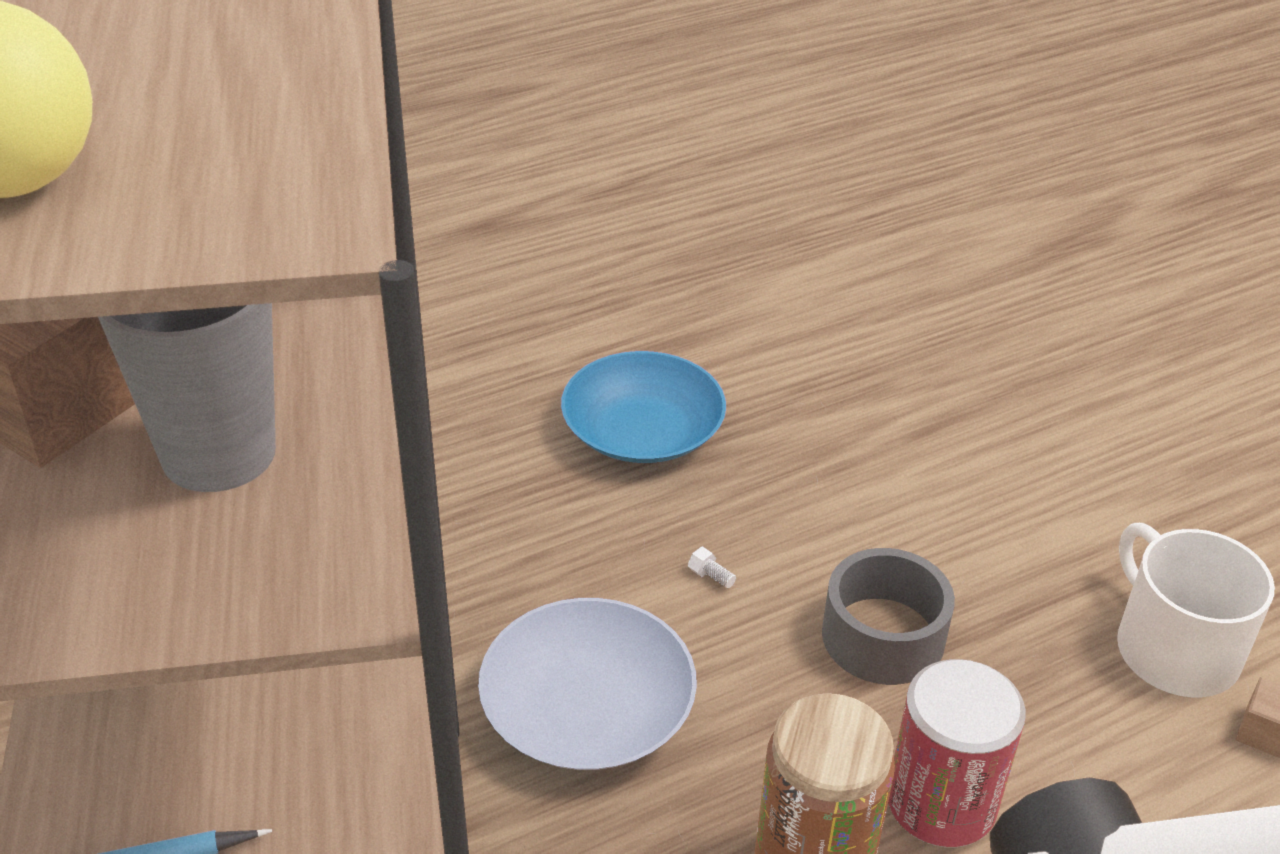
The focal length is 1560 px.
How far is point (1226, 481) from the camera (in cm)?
129.5
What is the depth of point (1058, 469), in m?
1.302
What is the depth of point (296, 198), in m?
0.553
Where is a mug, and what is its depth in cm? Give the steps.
Location: (1197, 587)
Opposite edges: (1182, 695), (1200, 530)
Size in the image = sqrt((1200 - 1182)**2 + (695 - 530)**2) = 166 px
True size ~ 12.1 cm
Depth = focal length * true size / size in the image = 1560 * 12.1 / 166 = 113.7 cm
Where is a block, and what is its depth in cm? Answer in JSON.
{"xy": [56, 386], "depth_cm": 70.7}
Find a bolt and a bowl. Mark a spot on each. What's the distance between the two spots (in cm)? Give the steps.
Bolt: at (710, 567), depth ~ 119.2 cm
Bowl: at (587, 683), depth ~ 111.7 cm
Gap across the image ~ 11.9 cm
Depth gap = 119.2 - 111.7 = 7.5 cm
Straight-line distance = sqrt(gap across the image**2 + depth gap**2) = sqrt(11.9**2 + 7.5**2) = 14.1 cm
